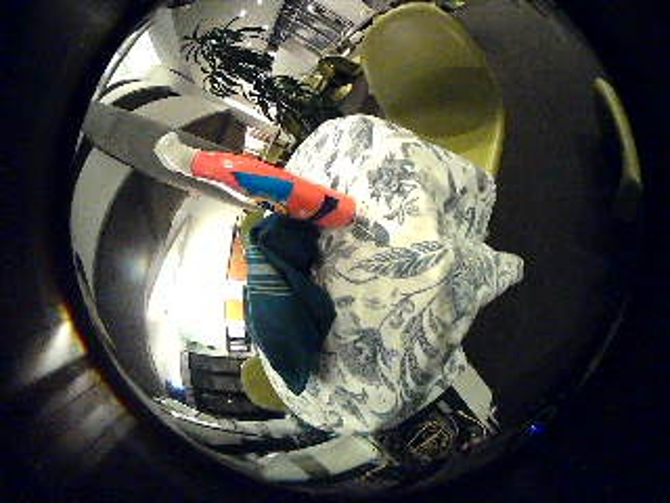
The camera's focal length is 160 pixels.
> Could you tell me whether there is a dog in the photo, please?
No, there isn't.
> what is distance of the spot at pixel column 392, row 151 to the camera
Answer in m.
It's about 0.206 m away.
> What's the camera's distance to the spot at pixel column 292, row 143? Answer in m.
About 2.724 m.
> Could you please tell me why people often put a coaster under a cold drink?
A coaster catches the moisture that forms on the glass, so it doesn't mark the furniture.
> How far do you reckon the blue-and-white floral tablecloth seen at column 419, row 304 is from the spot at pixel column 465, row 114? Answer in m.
I get 0.551 m.
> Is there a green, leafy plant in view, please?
Yes, there is.
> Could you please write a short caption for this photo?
A fisheye view of a table covered in a leafy patterned cloth, with chairs and a plant nearby.
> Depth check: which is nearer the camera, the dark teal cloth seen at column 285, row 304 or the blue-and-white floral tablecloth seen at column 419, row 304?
The blue-and-white floral tablecloth is nearer.
